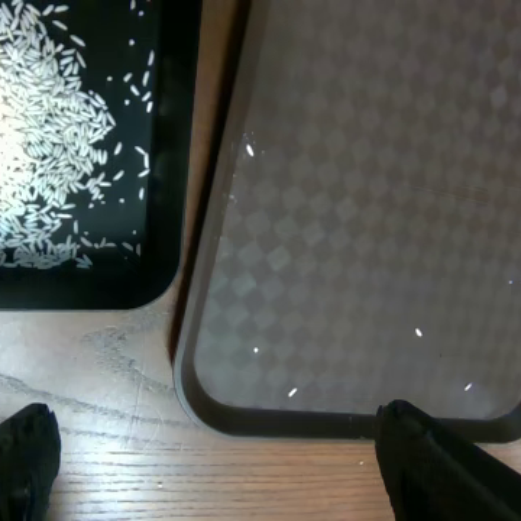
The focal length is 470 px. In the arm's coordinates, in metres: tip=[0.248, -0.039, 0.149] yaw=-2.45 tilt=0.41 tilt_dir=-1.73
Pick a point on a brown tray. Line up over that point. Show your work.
Brown tray: at (439, 125)
Spot straight below the gripper: (119, 278)
Gap right in the picture ≈ 0.191 m
Gap up in the picture ≈ 0.080 m
Picture right, in the arm's axes = (cos(yaw), sin(yaw)) = (cos(-2.45), sin(-2.45)) = (-0.770, -0.638)
Picture up, in the arm's axes = (-sin(yaw), cos(yaw)) = (0.638, -0.770)
Move = gap right · picture right + gap up · picture up = 0.191 · (-0.770, -0.638) + 0.080 · (0.638, -0.770) = (-0.096, -0.183) m
New position = tip + move = (0.248, -0.039) + (-0.096, -0.183) = (0.152, -0.222) m
Length of the move = √((-0.096)² + (-0.183)²) = 0.207 m
Lined up to begin with (within 0.02 m)? 0.207 ≥ 0.02, so no
